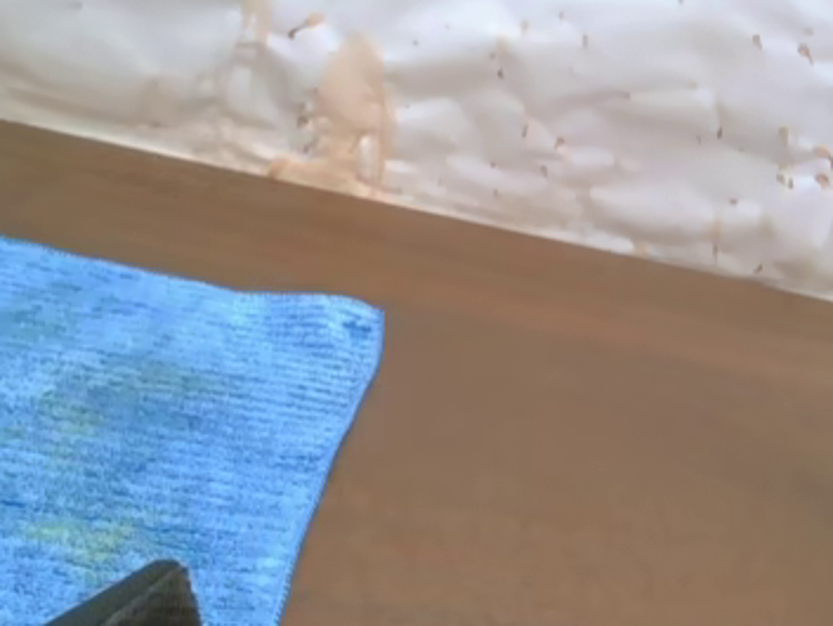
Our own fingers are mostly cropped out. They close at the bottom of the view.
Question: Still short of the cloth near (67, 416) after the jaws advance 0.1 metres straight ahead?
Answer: yes

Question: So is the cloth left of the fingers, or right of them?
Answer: left

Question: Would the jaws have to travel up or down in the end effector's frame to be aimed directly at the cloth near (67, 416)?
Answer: down

